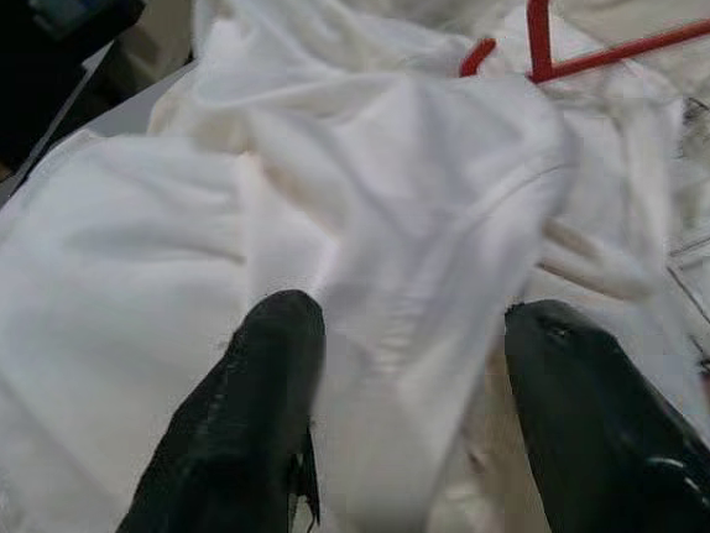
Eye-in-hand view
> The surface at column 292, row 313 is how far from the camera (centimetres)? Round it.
9 cm.
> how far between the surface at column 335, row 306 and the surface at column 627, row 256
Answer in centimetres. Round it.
8 cm.
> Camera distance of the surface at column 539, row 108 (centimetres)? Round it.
15 cm.
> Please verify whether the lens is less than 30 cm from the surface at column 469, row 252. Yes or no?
Yes.
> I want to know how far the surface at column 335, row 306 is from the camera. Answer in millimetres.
114 mm.
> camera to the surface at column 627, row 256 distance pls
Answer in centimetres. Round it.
13 cm.
